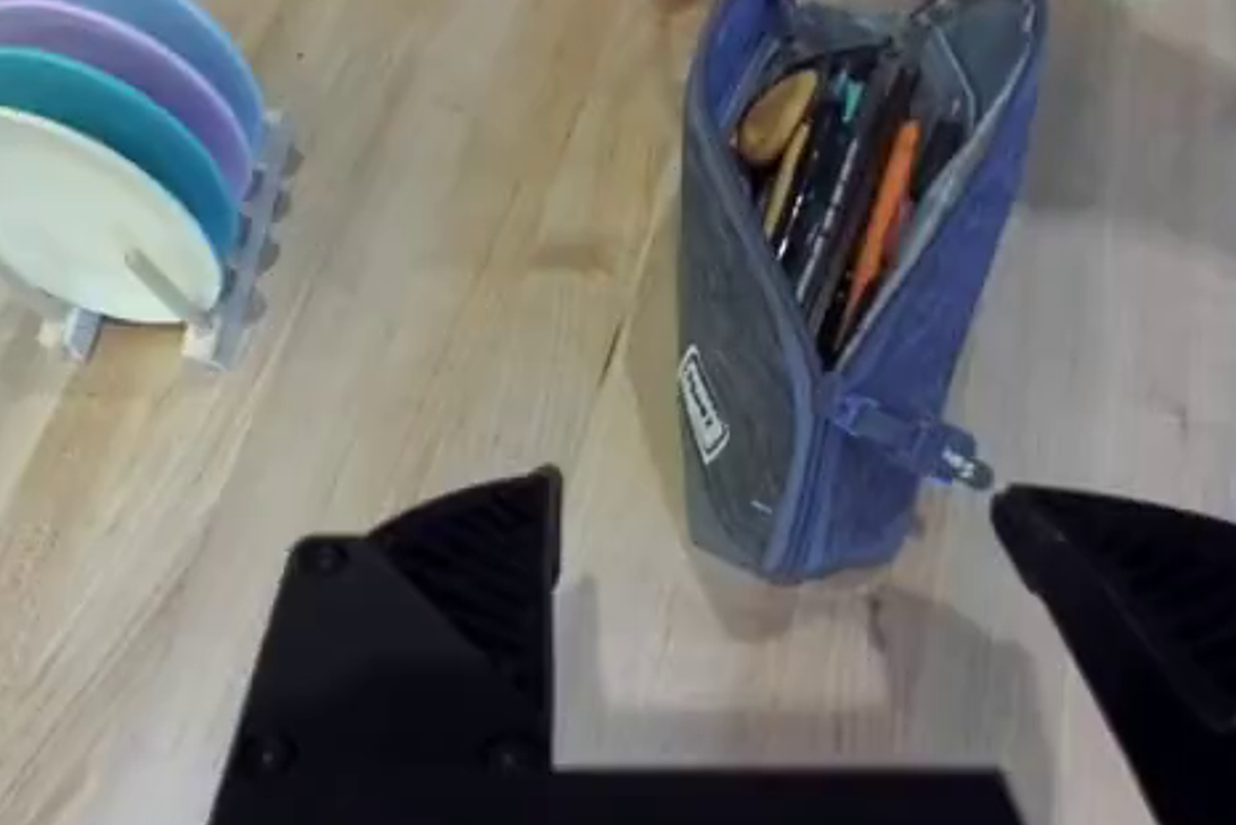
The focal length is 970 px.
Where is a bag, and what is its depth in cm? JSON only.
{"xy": [815, 441], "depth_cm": 28.4}
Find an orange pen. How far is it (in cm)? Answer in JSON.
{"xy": [897, 171], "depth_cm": 37.4}
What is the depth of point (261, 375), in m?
0.41
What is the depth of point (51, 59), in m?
0.33
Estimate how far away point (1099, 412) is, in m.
0.36
